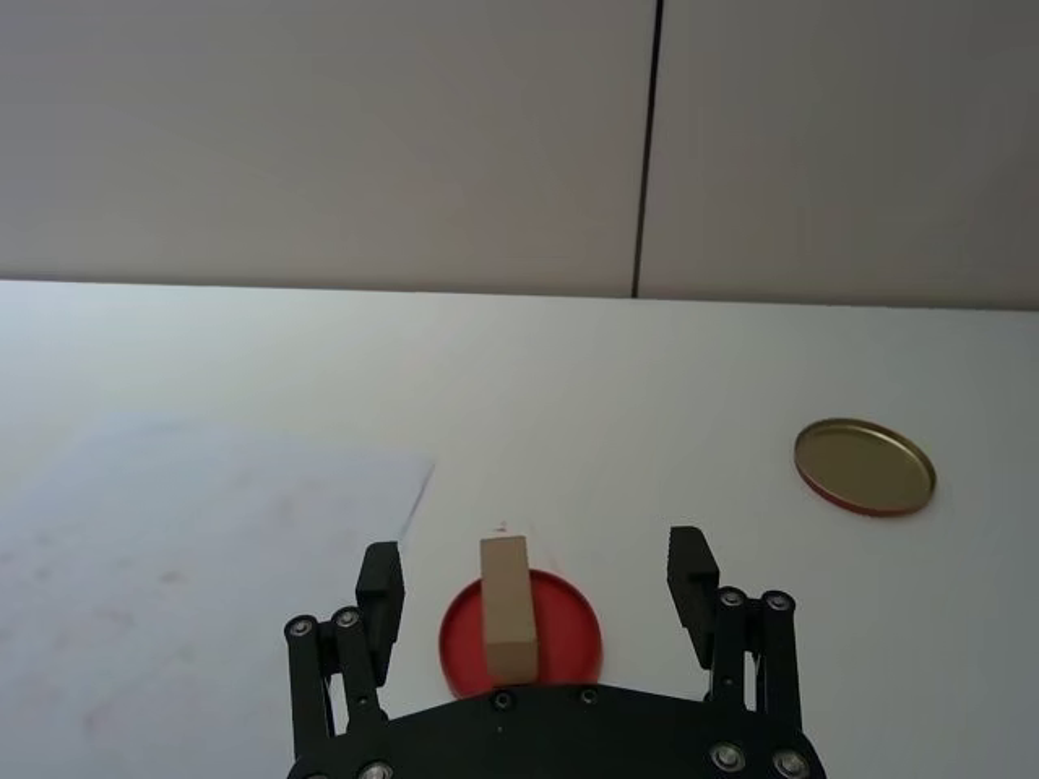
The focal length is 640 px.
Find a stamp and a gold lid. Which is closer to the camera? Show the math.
Stamp: pixel (507, 609), depth ≈ 22.9 cm
Gold lid: pixel (864, 464), depth ≈ 32.6 cm
Compare the depths: 22.9 < 32.6
Answer: stamp
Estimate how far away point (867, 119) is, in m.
0.371
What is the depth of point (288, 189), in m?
0.442
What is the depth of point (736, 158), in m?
0.395
